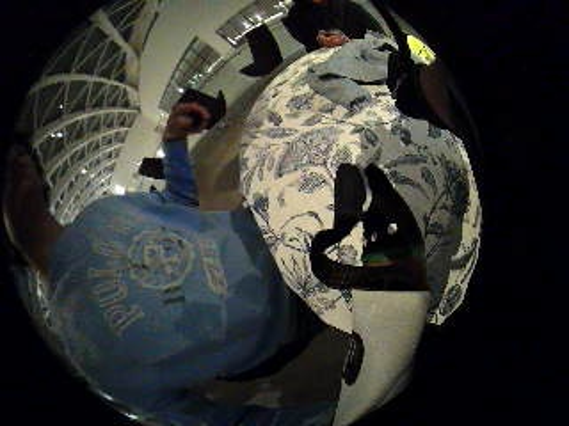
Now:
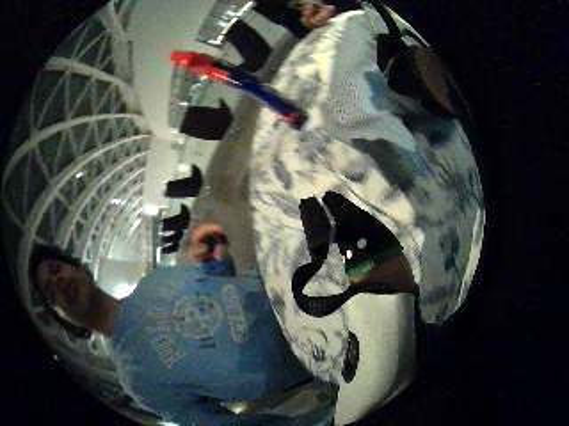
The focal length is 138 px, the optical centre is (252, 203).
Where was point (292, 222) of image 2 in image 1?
[276, 145]
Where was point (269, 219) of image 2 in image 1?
[255, 150]
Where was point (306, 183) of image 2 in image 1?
[290, 121]
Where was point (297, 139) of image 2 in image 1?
[287, 101]
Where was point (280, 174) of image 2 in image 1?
[269, 122]
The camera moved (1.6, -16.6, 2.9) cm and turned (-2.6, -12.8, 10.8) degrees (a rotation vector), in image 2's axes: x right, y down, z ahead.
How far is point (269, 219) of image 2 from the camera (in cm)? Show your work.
Match in image 1: (255, 150)
Lens distortion: small
Without the rotation = (255, 150) rotated by (2.6, 12.8, -10.8) degrees = (275, 139)
Shift in y = 139 - 219 = -80 px
Pixels from centre = 139 - 203 = -64 px
Depth = (focal length · move down - pixels from centre · move ahead) / shift = (138 · (-16.6) - (-64) · 2.9) / (-80) = (-2290.8 - (-185.6)) / (-80) = -2105.2 / (-80) = 26.3 cm
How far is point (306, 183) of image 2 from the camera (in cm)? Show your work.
Match in image 1: (290, 121)
Lens distortion: too large to triangulate
Depth ≈ 19.4 cm
